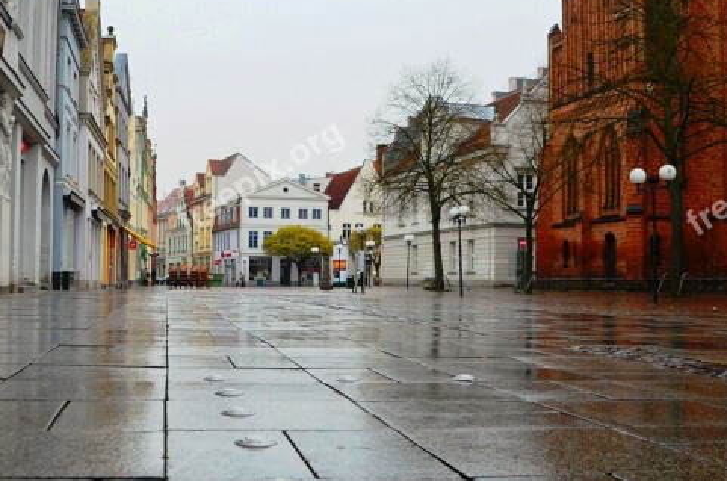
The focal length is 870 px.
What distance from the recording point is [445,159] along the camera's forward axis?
46668 mm

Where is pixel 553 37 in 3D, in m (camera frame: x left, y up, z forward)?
(-10.76, 11.55, 50.04)

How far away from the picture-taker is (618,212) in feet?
136

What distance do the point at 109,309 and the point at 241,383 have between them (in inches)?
425

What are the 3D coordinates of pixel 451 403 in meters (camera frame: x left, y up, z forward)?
(-0.46, -0.85, 4.61)

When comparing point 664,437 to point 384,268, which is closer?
point 664,437

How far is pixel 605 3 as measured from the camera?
34.5 metres

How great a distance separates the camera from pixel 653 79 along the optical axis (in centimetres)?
2802

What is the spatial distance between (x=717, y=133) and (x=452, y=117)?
13.9 m

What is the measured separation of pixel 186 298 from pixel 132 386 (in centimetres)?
2171

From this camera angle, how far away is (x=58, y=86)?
3202 centimetres

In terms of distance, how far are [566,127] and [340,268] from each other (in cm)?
1857

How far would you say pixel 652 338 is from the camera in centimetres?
1054

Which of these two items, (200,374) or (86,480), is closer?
(86,480)

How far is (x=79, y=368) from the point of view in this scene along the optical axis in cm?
558

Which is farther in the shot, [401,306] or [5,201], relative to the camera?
[401,306]

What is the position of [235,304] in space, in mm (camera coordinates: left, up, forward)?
(3061, -1528, 20443)

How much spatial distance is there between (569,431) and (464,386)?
5.23 feet

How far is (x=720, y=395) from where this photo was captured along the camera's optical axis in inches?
207

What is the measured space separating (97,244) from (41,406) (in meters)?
43.2

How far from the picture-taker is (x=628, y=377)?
6151 mm

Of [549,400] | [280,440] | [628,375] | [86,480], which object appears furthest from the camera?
[628,375]

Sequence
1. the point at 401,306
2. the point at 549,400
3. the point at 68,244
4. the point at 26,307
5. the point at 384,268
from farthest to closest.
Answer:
the point at 384,268 → the point at 68,244 → the point at 401,306 → the point at 26,307 → the point at 549,400
